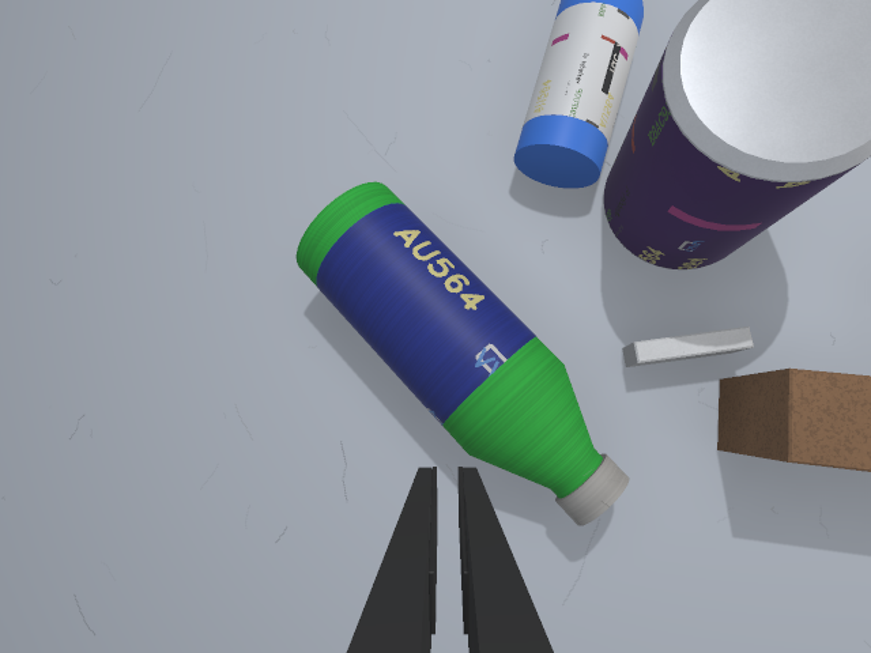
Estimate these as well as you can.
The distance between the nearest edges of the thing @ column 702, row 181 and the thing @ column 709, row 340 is 3.4 cm.
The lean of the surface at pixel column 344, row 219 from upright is 86°.
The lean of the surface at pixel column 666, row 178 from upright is 0°.
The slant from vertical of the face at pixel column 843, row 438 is 90°.
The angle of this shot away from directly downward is 12°.
